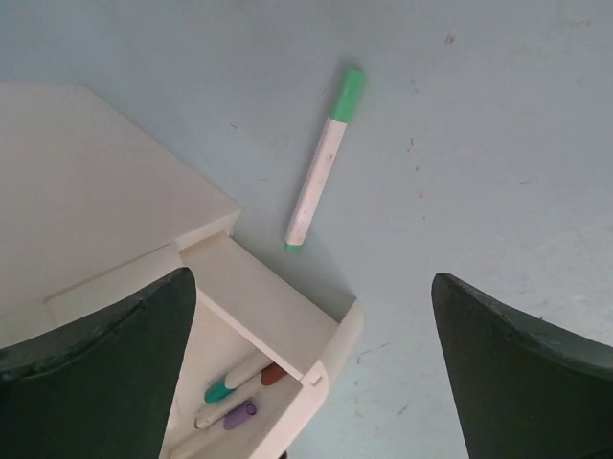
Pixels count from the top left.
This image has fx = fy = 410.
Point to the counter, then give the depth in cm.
(x=559, y=143), 21.1 centimeters
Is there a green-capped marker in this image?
Yes
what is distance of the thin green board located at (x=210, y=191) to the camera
Not in view
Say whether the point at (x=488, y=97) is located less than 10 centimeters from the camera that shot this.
No
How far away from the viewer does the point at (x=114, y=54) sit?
Approx. 29.9 centimeters
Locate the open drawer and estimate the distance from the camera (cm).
(x=262, y=306), 24.9 centimeters
